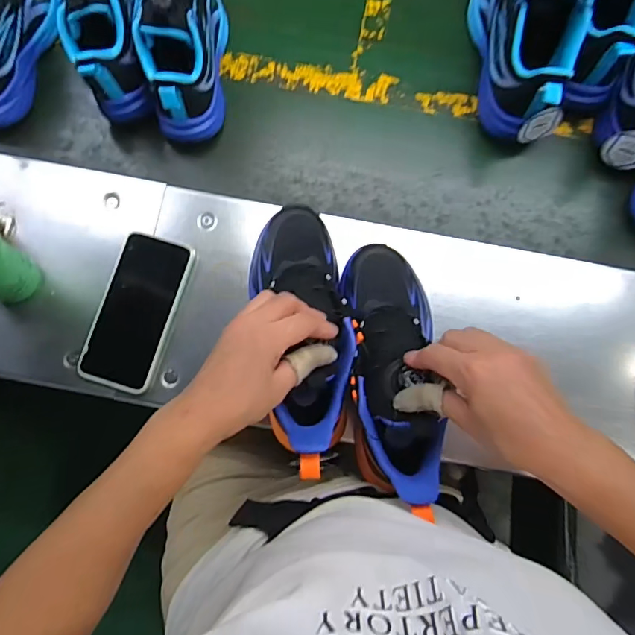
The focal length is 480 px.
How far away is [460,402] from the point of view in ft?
1.169

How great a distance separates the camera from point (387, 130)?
566mm

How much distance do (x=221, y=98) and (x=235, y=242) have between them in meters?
0.171

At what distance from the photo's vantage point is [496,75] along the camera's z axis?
522 mm

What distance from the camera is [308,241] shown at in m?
0.471

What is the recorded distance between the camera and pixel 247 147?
1.873 feet

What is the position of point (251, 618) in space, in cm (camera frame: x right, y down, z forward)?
(-3.3, 15.0, 24.9)

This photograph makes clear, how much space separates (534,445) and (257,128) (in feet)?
1.500

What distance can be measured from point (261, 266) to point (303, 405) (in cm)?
14.3

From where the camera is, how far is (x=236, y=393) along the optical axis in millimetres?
331

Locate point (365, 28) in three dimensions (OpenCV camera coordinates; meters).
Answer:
(0.060, -0.365, 0.584)

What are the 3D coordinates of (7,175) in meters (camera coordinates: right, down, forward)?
(-0.350, -0.162, 0.531)

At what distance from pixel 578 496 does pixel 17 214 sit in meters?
0.585

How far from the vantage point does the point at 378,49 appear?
1.908 ft

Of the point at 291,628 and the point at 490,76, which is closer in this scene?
the point at 291,628

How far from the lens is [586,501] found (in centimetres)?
30.9

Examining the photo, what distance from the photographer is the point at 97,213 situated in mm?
522

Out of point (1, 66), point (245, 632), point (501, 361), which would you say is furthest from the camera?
point (1, 66)

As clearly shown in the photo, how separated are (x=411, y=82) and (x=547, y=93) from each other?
177 mm

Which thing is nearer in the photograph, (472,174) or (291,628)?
(291,628)

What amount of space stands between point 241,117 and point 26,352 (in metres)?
0.361

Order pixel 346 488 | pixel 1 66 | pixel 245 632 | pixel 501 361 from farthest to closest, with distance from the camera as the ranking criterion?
1. pixel 1 66
2. pixel 346 488
3. pixel 501 361
4. pixel 245 632
